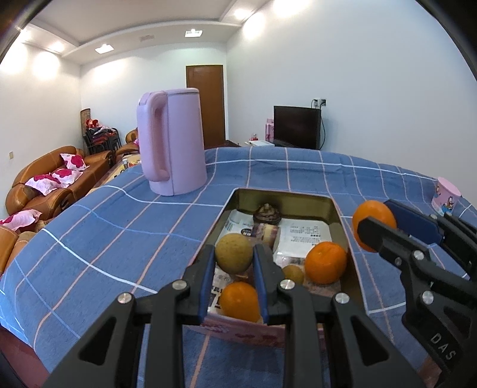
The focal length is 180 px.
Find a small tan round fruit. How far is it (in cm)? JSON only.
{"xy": [234, 252], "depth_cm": 10.8}
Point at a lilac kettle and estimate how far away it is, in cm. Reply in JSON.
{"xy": [169, 120], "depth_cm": 29.3}
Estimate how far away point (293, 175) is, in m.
0.400
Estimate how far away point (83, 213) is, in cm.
25.1
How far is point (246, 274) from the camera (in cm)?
15.1
